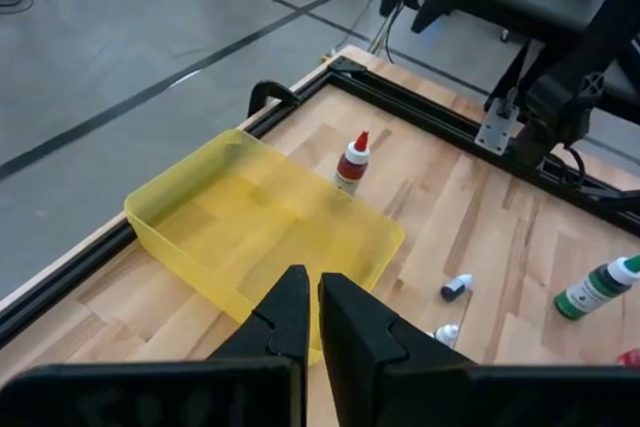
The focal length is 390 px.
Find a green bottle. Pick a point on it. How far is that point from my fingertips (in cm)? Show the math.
Where the fingertips would meet: pixel (318, 284), depth ≈ 11.0 cm
Green bottle: pixel (607, 282), depth ≈ 42.0 cm
Ahead = object depth - fingertip depth = 42.0 - 11.0 = 31.0 cm
Right of the fingertips ≈ 34.9 cm
Down from the fingertips ≈ 5.3 cm
Straight-line distance = √(ahead² + right² + down²) = √(31.0² + 34.9² + 5.3²) = 47.0 cm
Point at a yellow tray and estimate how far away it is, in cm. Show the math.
Position in the image: (236, 215)
Opposite edges: (213, 301), (298, 164)
Apparent size = √((298 - 213)² + (301 - 164)²) = 161 px
Actual size ≈ 19.2 cm
Depth = focal length · actual size / apparent size = 390 · 19.2 / 161 = 46.5 cm
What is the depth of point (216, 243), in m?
0.454
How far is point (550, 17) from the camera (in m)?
0.775
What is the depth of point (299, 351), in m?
0.062
